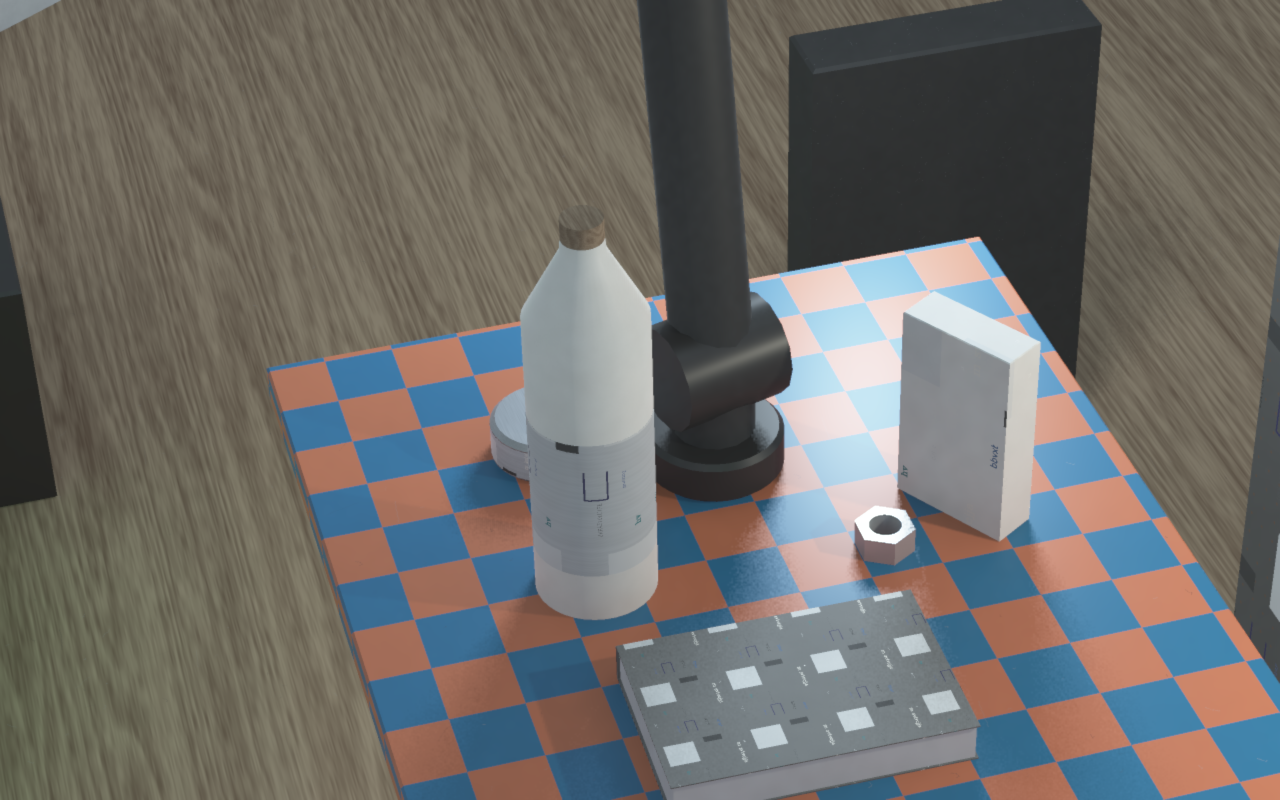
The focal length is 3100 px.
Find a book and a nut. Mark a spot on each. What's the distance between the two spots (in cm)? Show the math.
Book: pixel (797, 702), depth ~ 206.8 cm
Nut: pixel (884, 535), depth ~ 225.1 cm
Gap in the image plane ~ 12.6 cm
Depth gap = 225.1 - 206.8 = 18.3 cm
Distance = sqrt(gap in the image plane**2 + depth gap**2) = sqrt(12.6**2 + 18.3**2) = 22.2 cm
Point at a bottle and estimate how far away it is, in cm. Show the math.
Pixel: (590, 427)
Edges: (526, 415), (653, 409)
Size in the image = sqrt((653 - 526)**2 + (415 - 409)**2) = 127 px
Real size ~ 8.7 cm
Depth = focal length * real size / size in the image = 3100 * 8.7 / 127 = 212.4 cm
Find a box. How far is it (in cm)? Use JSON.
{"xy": [967, 414], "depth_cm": 220.1}
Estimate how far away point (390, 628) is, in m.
2.183
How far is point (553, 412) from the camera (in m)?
2.082
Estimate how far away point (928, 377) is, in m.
2.212
